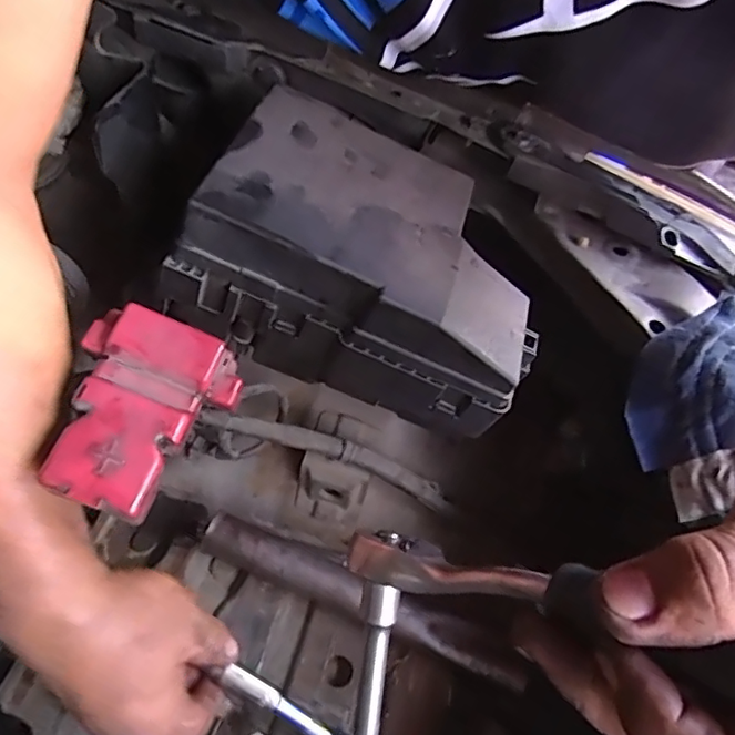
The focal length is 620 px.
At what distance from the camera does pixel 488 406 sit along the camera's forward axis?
0.376 metres

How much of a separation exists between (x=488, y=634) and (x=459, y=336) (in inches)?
9.22

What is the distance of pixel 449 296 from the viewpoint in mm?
353

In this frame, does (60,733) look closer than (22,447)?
No

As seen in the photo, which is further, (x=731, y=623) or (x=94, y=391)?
(x=94, y=391)

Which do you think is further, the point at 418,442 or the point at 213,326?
the point at 418,442

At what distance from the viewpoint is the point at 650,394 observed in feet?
1.202

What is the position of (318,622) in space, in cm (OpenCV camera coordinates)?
(-3.6, 18.6, 46.1)

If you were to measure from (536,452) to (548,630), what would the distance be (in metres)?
0.299

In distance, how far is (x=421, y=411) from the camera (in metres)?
0.400

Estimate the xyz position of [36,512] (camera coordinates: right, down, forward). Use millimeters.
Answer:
(-158, 69, 296)

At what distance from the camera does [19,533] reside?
0.291 metres

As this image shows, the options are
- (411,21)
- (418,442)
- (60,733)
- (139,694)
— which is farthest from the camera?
(418,442)

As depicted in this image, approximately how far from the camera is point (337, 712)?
0.424 metres

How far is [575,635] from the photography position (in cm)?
19.4

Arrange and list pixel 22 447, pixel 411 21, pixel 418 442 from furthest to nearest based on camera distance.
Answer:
pixel 418 442 → pixel 22 447 → pixel 411 21

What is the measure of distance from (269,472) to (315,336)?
15.9cm

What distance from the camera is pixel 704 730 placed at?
0.512ft

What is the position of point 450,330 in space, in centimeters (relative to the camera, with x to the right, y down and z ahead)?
(4.7, -2.1, 34.6)

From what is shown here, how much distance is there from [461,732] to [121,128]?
44.5 cm

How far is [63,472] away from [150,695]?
134 millimetres

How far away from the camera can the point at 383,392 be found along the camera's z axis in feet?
1.315

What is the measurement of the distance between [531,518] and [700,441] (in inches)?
6.08
